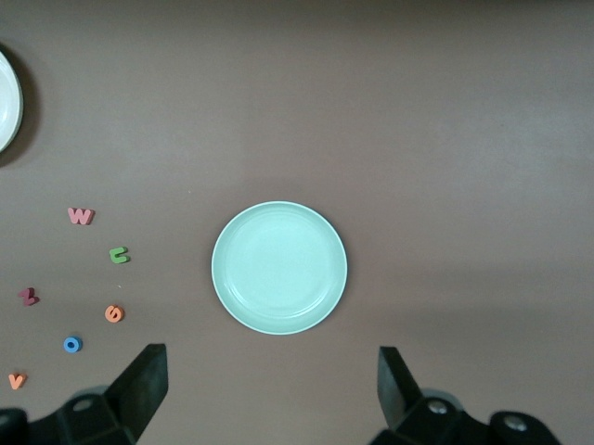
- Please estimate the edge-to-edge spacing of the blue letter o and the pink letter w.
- 18.0 cm
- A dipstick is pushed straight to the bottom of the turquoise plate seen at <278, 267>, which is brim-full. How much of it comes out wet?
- 1.8 cm
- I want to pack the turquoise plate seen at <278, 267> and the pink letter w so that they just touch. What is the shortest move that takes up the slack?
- 20.0 cm
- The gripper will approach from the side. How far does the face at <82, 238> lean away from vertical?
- 90 deg
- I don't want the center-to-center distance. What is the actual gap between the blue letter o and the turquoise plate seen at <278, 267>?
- 24.2 cm
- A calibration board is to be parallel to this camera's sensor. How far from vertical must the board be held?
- 84 deg
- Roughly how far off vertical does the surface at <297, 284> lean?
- 89 deg
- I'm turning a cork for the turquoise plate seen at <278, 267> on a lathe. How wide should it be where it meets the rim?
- 18.7 cm
